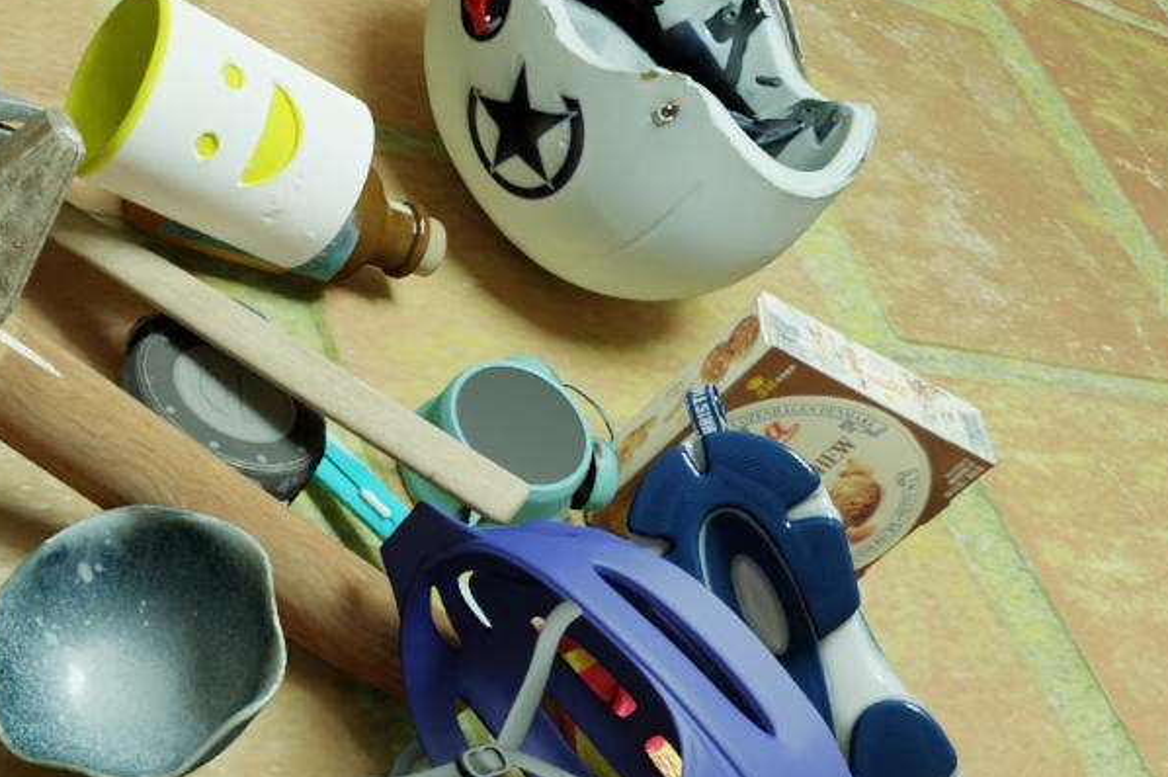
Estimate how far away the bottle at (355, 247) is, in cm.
85.7
